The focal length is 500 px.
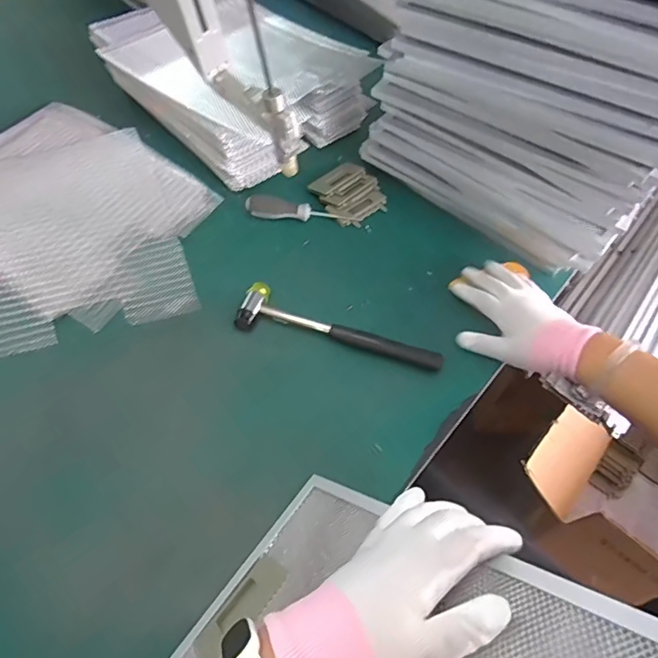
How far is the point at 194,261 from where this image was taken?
2.054 ft

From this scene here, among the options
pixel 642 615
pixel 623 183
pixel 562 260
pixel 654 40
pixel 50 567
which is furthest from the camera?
pixel 562 260

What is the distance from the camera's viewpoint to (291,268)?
0.648 metres

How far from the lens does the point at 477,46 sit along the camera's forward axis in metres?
0.494

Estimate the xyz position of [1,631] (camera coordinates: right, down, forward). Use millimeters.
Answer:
(-286, 264, 432)

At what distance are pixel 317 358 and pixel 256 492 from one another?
6.35 inches

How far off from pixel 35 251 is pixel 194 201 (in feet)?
0.664

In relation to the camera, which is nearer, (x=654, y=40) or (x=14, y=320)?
(x=654, y=40)

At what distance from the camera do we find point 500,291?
0.597 m

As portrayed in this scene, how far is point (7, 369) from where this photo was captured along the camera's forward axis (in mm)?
543

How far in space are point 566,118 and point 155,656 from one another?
64.8 cm

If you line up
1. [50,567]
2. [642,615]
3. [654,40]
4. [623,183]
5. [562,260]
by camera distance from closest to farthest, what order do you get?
1. [642,615]
2. [654,40]
3. [50,567]
4. [623,183]
5. [562,260]

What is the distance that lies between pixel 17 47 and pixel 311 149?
69.5 cm

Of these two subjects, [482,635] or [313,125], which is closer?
[482,635]

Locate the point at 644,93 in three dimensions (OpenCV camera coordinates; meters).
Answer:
(0.286, -0.213, 0.448)

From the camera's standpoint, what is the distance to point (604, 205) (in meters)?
0.562

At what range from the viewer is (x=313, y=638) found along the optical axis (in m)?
0.272

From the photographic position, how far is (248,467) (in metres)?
0.540

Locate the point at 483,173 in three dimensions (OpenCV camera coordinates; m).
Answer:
(0.197, -0.199, 0.633)

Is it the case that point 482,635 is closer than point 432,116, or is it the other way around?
point 482,635

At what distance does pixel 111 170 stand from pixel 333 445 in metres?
0.475

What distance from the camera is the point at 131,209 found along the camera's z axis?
650 millimetres

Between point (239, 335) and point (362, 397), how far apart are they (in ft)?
0.533
